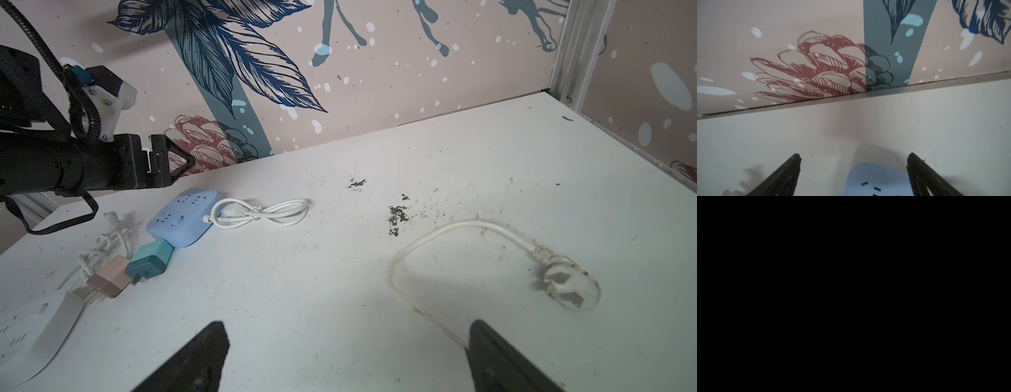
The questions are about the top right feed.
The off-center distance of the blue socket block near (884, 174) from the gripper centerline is 1.5 inches to the right.
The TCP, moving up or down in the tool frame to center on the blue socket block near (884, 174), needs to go 1.9 inches down.
